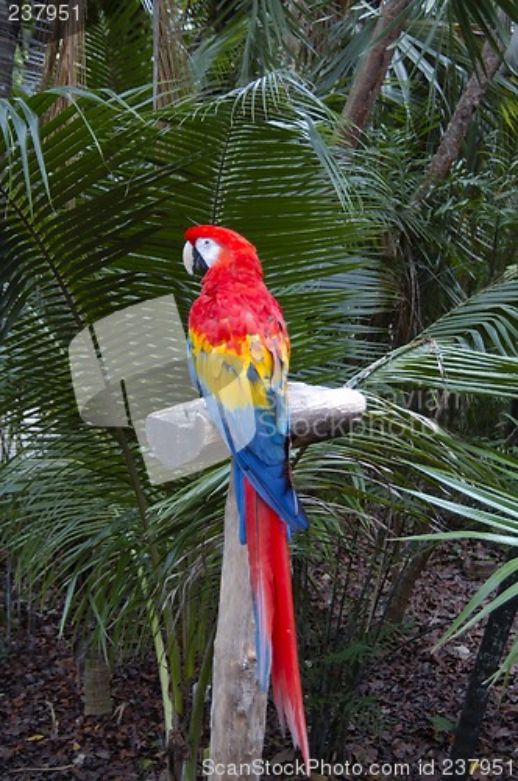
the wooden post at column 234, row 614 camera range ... 1.9 m
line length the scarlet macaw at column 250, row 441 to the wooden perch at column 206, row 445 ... 0.2 m
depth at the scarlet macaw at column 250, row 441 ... 1.9 m
